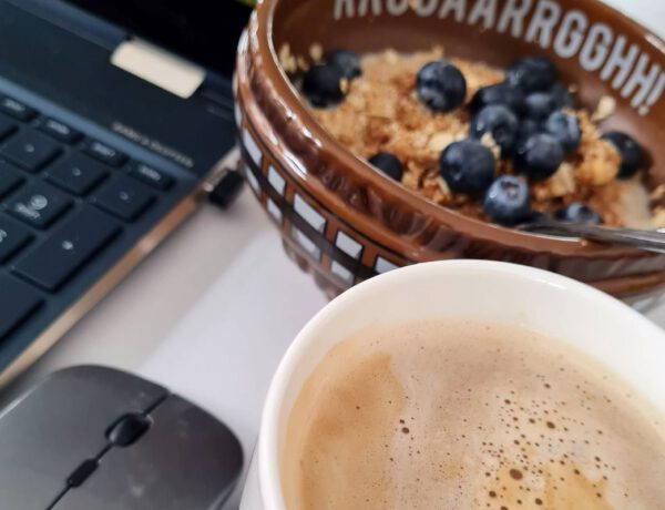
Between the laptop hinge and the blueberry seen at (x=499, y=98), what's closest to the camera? blueberry
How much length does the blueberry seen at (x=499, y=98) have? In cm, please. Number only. 1.4
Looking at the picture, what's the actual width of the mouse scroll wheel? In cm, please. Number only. 0.7
